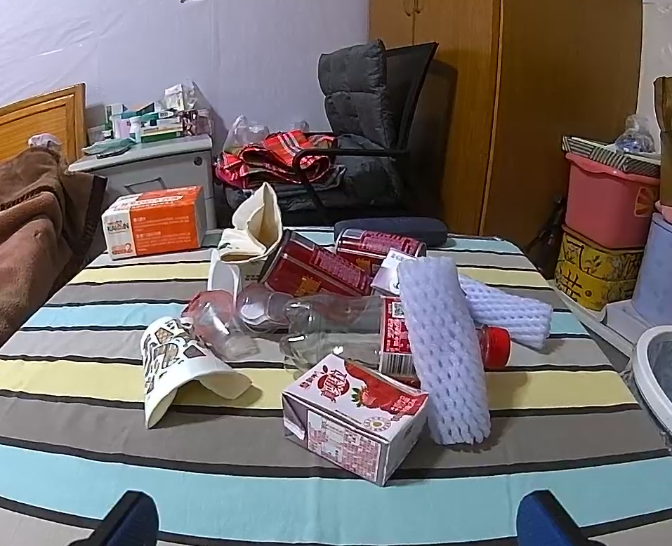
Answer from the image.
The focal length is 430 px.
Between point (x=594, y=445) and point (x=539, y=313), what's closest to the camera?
point (x=594, y=445)
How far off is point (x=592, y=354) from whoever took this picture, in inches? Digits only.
13.0
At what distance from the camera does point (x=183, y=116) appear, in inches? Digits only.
46.7
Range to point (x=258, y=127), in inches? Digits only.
51.3
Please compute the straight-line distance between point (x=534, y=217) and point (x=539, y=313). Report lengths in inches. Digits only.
32.3
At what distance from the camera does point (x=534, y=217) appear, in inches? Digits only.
41.2
